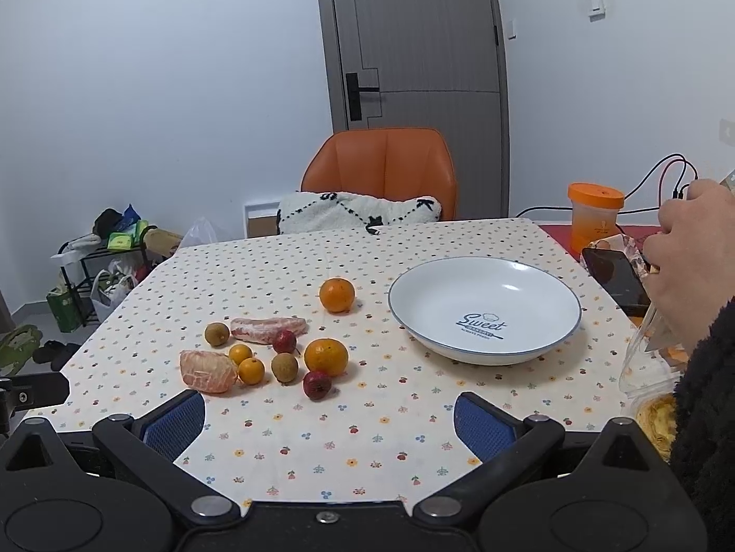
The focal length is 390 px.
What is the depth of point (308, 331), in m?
0.434
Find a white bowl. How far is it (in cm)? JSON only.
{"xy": [474, 309], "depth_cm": 42.3}
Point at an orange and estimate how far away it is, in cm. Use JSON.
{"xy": [326, 356], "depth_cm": 34.0}
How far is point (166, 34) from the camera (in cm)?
150.3
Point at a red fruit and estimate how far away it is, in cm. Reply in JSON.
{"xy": [317, 382], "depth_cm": 32.5}
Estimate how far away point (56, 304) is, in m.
1.944
